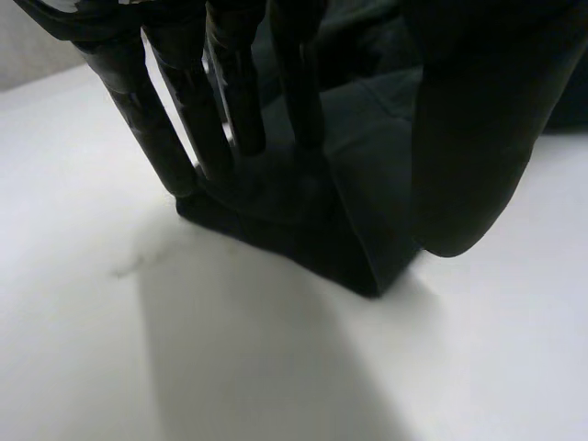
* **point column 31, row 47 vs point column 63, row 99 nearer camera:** Point column 63, row 99.
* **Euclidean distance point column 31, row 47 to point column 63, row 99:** 198 millimetres.
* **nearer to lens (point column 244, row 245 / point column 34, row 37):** Point column 244, row 245.
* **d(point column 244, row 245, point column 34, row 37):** 613 millimetres.
